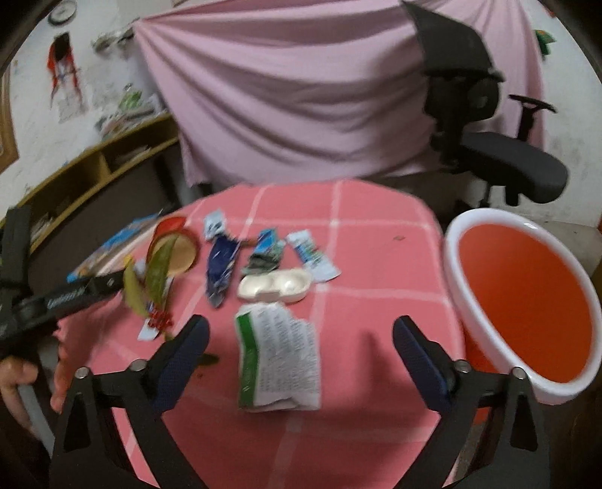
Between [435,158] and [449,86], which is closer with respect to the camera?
[449,86]

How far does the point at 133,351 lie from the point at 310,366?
5.90 inches

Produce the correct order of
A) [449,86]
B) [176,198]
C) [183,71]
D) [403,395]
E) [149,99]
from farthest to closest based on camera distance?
[176,198] > [149,99] > [183,71] > [449,86] > [403,395]

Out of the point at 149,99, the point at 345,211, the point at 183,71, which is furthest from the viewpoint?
the point at 149,99

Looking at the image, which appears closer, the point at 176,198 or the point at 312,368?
the point at 312,368

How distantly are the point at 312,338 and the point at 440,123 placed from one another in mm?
813

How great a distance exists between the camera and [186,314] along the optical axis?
0.17 meters

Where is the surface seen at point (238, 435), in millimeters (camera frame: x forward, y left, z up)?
(100, 35, -108)

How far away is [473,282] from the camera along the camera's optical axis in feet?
0.89

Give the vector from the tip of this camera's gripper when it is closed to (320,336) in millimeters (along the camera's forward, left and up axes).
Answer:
(17, -14, -21)

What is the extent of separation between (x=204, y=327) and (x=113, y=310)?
0.18 metres

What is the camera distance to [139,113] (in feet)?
2.45

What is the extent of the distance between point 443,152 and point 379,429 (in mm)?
635

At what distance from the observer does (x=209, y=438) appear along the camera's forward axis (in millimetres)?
97

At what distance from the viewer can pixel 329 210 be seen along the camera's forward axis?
27.0 cm

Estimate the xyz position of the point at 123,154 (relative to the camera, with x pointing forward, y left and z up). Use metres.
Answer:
(0.718, 0.753, 0.415)

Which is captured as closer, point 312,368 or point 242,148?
point 312,368

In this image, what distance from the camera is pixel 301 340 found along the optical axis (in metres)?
0.14

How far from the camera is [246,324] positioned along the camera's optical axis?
13.8cm

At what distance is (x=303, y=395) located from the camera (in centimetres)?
11.3

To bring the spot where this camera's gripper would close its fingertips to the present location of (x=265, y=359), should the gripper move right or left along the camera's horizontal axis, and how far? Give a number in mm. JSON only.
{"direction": "left", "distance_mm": 21}

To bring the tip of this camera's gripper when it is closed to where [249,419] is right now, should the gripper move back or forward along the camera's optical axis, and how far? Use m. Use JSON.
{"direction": "back", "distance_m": 0.021}

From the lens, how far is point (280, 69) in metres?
0.70

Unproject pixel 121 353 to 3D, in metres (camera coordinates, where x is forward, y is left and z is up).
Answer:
(0.145, 0.157, -0.091)

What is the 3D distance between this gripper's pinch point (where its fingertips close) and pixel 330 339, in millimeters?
33

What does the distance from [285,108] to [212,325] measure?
0.92 meters

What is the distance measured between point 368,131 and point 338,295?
34.67 inches
